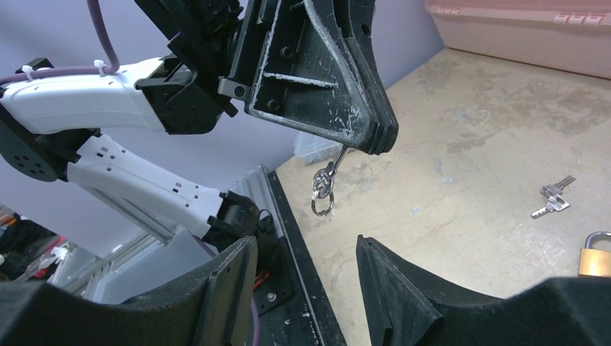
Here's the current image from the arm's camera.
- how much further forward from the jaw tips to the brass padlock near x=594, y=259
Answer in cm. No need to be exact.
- 7 centimetres
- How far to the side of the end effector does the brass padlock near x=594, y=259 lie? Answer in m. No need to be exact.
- right 0.29 metres
